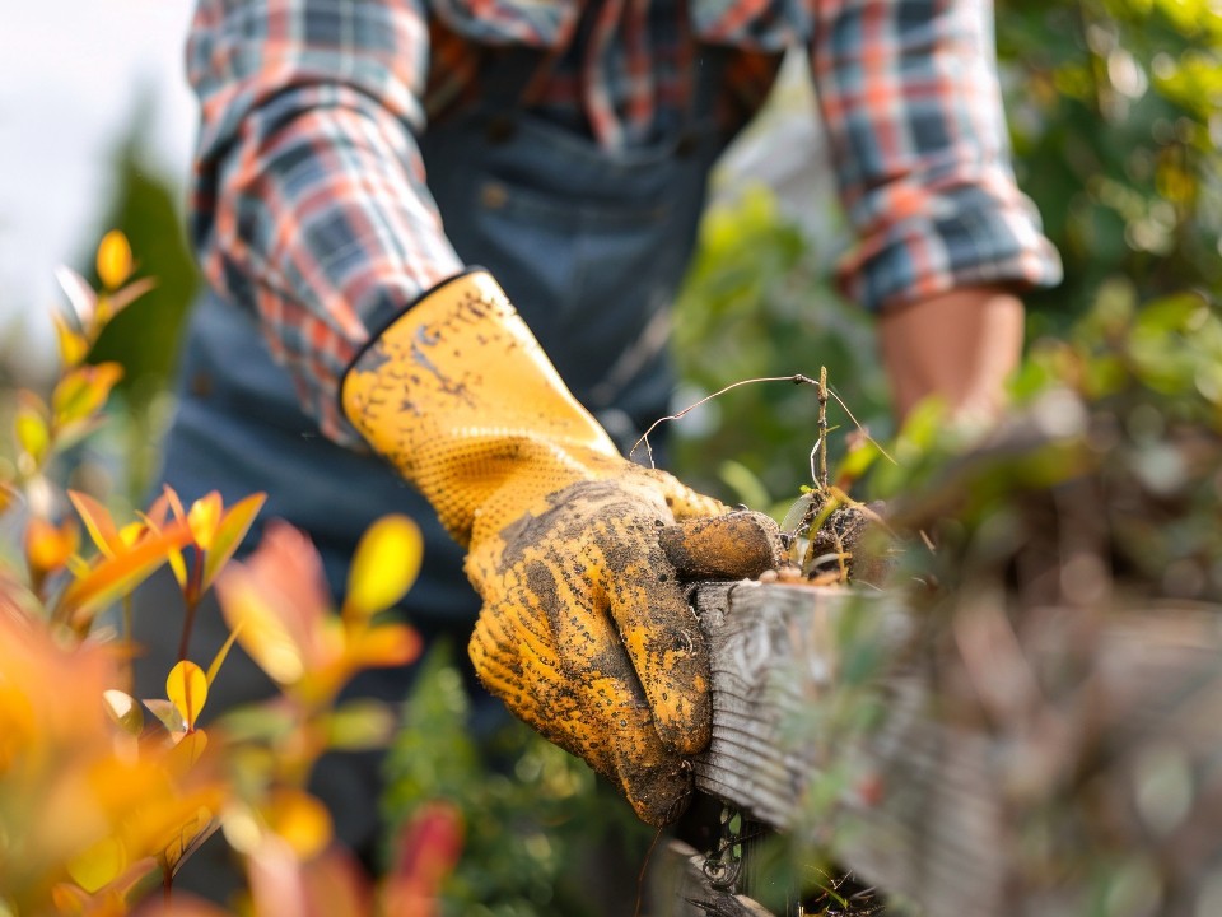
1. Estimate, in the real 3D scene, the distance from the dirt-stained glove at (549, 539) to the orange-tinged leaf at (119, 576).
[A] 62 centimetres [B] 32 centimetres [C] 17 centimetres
[B]
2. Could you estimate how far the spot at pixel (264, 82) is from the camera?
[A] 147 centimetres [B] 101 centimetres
[B]
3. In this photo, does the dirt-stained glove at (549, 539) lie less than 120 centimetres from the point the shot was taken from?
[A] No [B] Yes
[B]
